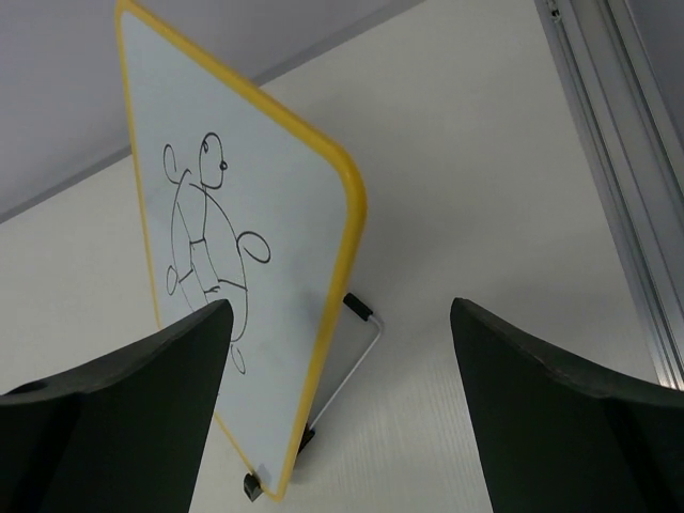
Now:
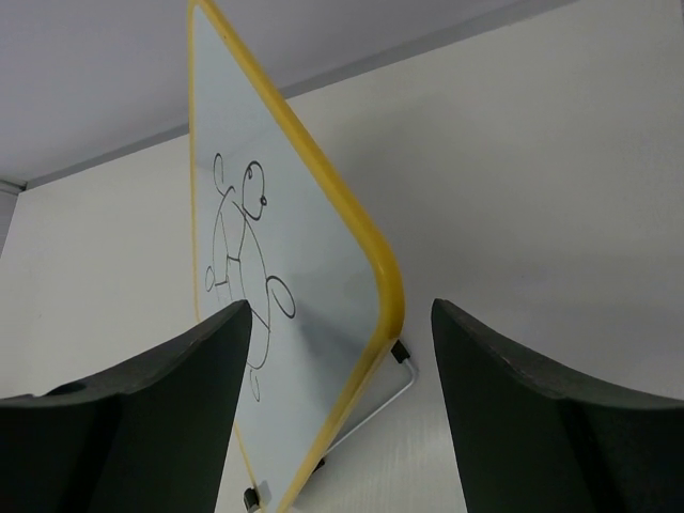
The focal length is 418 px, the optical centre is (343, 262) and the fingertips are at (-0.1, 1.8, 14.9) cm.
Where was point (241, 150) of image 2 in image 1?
[192, 129]
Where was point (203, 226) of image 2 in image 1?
[158, 227]
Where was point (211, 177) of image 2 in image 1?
[161, 172]
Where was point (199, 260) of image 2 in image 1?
[158, 264]
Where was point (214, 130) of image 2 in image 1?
[159, 123]
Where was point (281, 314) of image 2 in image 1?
[257, 265]
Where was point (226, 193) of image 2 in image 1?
[181, 180]
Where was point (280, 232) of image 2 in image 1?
[250, 186]
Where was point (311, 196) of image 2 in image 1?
[277, 138]
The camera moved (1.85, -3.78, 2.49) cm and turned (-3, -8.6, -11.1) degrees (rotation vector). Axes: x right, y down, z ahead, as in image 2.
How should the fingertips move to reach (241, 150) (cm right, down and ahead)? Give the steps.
Match in image 1: (192, 129)
Lens distortion: small
With the camera's turn undone = (192, 129) rotated by (3, 8.6, 11.1) degrees = (287, 90)
Disparity in y = 90 - 150 = -60 px
Pixels from centre = 90 - 262 = -172 px
Depth = (focal length * move down - pixels from centre * move ahead) / disparity = (418 * (-3.78) - (-172) * 2.49) / (-60) = (-1580.04 - (-428.28)) / (-60) = -1151.76 / (-60) = 19.2 cm
Right of the camera = (x - centre x) * depth / focal length = (241 - 343) * 19.2 / 418 = -4.7 cm
Down from the camera = (y - centre y) * depth / focal length = (150 - 262) * 19.2 / 418 = -5.1 cm
Offset = (right, down, depth) - fingertips = (-4.7, -5.1, 19.2) - (-0.1, 1.8, 14.9) = (-4.6, -6.9, 4.3) cm
Between the fingers? no
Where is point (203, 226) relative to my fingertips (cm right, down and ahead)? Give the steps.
Match in image 1: (158, 227)
Lens distortion: small
With the camera's turn undone = (158, 227) rotated by (3, 8.6, 11.1) degrees = (239, 180)
Disparity in y = 180 - 226 = -46 px
Pixels from centre = 180 - 262 = -82 px
Depth = (focal length * move down - pixels from centre * move ahead) / disparity = (418 * (-3.78) - (-82) * 2.49) / (-46) = (-1580.04 - (-204.18)) / (-46) = -1375.86 / (-46) = 29.9 cm
Right of the camera = (x - centre x) * depth / focal length = (203 - 343) * 29.9 / 418 = -10.0 cm
Down from the camera = (y - centre y) * depth / focal length = (226 - 262) * 29.9 / 418 = -2.6 cm
Offset = (right, down, depth) - fingertips = (-10.0, -2.6, 29.9) - (-0.1, 1.8, 14.9) = (-9.9, -4.4, 15.0) cm
Between the fingers? no
